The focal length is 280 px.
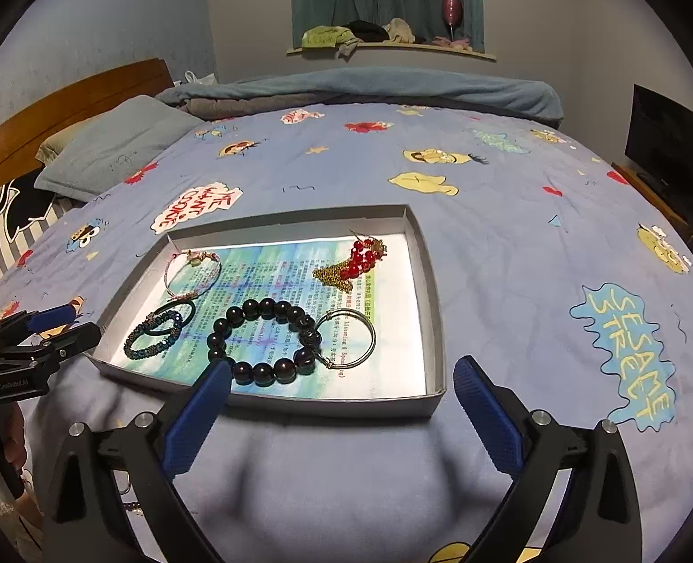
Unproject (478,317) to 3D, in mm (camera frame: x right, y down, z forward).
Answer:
(102, 27, 196)

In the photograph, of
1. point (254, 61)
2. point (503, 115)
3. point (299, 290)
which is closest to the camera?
point (299, 290)

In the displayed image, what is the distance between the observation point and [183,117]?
0.909 m

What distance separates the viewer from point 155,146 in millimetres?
722

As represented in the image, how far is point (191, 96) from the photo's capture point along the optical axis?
0.949m

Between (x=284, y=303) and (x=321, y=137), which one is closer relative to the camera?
(x=284, y=303)

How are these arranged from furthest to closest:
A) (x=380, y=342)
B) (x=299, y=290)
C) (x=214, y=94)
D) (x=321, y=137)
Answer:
(x=214, y=94)
(x=321, y=137)
(x=299, y=290)
(x=380, y=342)

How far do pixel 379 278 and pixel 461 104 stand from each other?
99.0 centimetres

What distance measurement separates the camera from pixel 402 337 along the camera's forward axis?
7.50 inches

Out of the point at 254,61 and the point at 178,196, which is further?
the point at 254,61

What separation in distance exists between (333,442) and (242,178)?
0.465 meters

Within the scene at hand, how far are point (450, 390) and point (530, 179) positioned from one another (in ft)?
1.373

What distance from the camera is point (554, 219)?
11.33 inches

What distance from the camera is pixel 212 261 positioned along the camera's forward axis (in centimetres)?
28.7

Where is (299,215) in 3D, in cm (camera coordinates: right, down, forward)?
(-4.7, -6.8, 27.6)

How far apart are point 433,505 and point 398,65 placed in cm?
235.4

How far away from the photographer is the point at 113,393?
165mm

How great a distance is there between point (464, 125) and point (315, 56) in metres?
1.746

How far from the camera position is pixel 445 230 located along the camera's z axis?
28.0 centimetres

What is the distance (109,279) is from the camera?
0.286 metres

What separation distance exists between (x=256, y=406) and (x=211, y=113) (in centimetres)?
128.3

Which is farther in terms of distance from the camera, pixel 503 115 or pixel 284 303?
pixel 503 115

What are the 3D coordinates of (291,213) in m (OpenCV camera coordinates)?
(-0.056, -0.070, 0.276)
